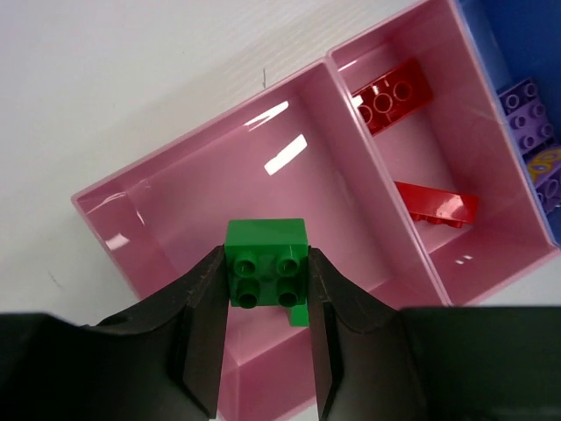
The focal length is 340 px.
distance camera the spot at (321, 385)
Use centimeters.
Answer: about 9.4 centimetres
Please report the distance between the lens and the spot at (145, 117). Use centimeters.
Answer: about 23.5 centimetres
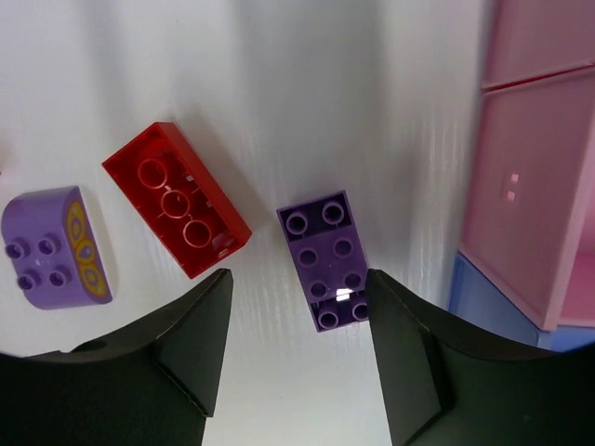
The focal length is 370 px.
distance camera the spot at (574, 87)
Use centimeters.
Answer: about 10.1 centimetres
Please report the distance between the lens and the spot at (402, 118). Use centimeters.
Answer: about 16.4 centimetres
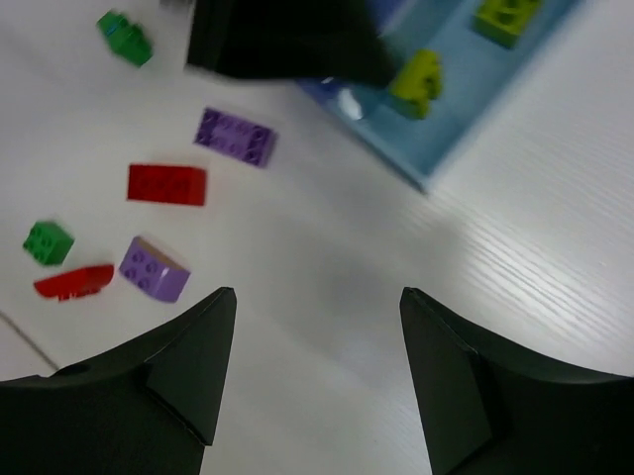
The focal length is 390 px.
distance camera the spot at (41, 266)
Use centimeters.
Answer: about 38.6 centimetres
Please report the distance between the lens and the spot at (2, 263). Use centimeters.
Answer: about 40.1 centimetres
